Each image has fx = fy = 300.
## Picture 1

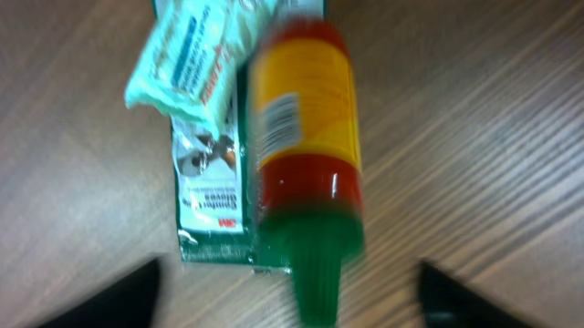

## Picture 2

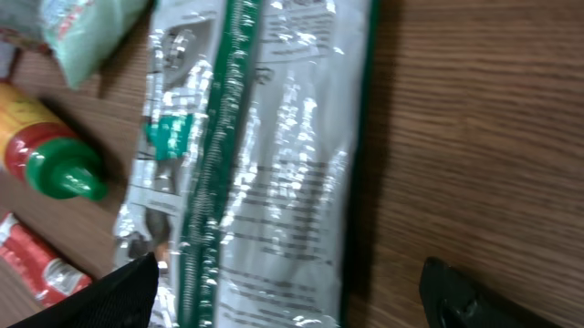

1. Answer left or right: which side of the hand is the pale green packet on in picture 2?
left
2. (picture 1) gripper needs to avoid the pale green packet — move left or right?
right
